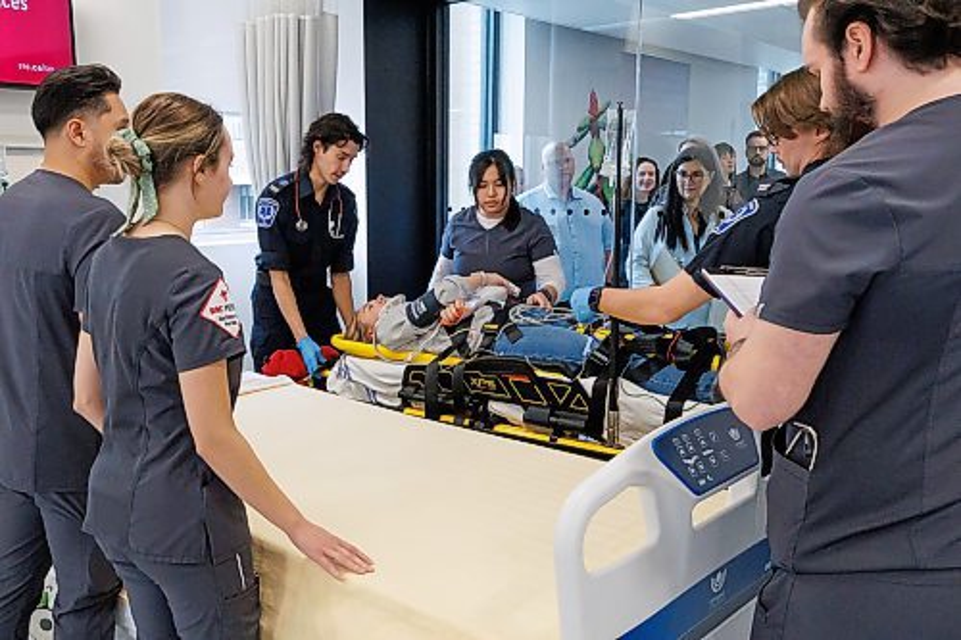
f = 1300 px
1. How far apart are the yellow stretcher at pixel (502,393) and the hospital bed at pixel (498,531) in real space, point to point, in feet? Roughly is fine.
around 4ft
2. Estimate the actual length of the dark scrub top at pixel (147,402). Use feet. Roughly is fine.
around 2ft
